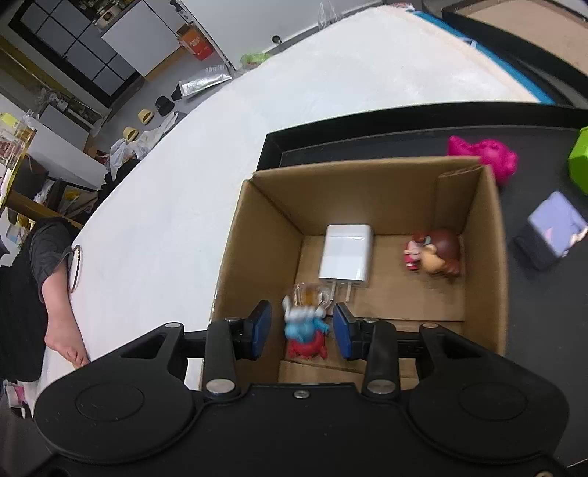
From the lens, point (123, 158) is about 118.2 centimetres away.
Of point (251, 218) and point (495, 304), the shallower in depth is point (495, 304).
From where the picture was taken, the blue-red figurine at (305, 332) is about 19.2 centimetres away.
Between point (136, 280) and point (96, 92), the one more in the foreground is point (136, 280).
